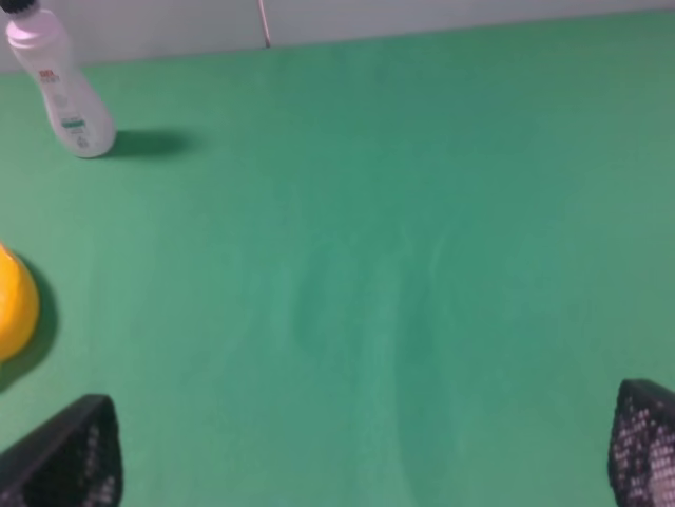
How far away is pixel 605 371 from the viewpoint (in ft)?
1.299

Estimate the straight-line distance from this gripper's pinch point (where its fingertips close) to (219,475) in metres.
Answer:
0.277

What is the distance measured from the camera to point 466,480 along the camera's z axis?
35.7cm

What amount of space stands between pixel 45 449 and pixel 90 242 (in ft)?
1.418

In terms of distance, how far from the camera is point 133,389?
412mm

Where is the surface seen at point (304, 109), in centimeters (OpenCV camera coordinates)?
(-2.9, -14.1, 60.4)

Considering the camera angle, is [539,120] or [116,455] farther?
[539,120]

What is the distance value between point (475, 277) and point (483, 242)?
35mm

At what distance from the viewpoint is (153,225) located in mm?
513

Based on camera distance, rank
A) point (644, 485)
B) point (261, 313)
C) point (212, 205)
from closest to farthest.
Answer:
point (644, 485) < point (261, 313) < point (212, 205)

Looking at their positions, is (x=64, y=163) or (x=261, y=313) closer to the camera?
(x=261, y=313)

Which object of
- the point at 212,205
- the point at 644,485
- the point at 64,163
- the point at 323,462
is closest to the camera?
the point at 644,485

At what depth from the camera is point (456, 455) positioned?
0.367 metres

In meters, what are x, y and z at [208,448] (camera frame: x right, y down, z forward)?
(-0.075, 0.113, 0.381)

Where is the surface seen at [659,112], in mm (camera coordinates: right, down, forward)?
(283, -127, 560)

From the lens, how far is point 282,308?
44.7 centimetres

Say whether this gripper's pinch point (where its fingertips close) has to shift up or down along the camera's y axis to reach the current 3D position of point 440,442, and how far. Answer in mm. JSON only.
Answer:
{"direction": "down", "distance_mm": 77}

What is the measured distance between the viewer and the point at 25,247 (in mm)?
506

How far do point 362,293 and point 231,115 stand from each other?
0.253m

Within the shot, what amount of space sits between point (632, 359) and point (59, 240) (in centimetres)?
42.5

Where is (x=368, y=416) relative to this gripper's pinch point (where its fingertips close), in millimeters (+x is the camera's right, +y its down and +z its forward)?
(16, 66, 267)

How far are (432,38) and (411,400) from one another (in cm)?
42.5

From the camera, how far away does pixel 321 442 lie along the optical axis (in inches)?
14.91

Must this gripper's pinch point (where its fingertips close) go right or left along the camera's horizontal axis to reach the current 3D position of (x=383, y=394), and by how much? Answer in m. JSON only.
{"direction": "right", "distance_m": 0.026}

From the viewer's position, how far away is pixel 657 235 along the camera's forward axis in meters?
0.466

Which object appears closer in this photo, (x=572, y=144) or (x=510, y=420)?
(x=510, y=420)

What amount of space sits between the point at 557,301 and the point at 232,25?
1.428 ft
